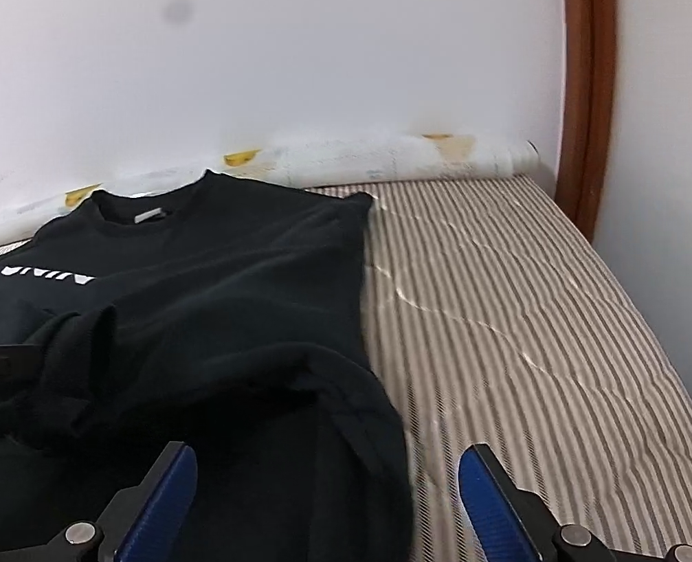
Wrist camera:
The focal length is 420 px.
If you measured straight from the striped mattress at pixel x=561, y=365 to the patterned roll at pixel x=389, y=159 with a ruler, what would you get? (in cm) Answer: 33.7
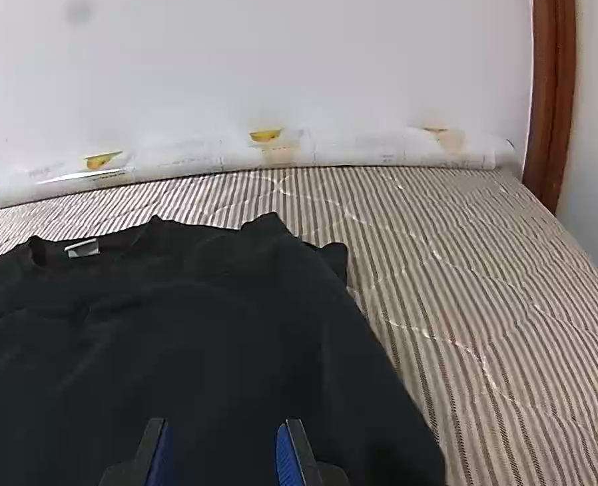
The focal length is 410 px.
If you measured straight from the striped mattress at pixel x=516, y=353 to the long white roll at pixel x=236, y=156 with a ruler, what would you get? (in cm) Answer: 42.0
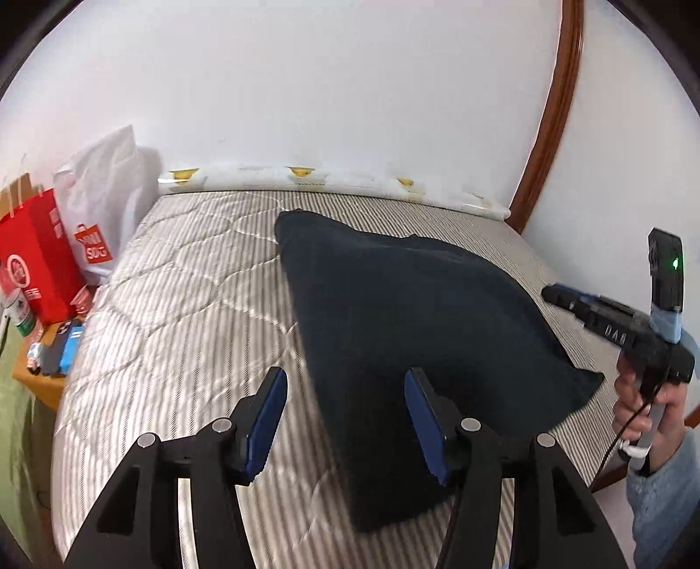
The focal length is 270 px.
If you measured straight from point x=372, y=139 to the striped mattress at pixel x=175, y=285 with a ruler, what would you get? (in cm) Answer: 49.1
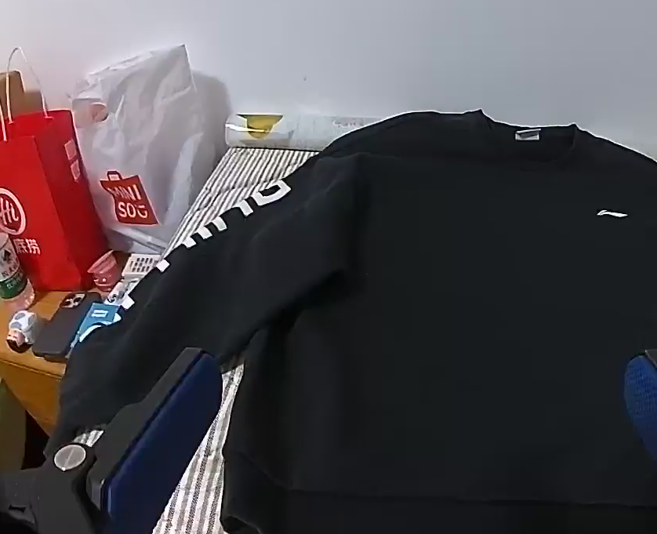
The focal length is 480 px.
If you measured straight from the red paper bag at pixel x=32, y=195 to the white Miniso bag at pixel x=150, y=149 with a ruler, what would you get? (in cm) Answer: 20.6
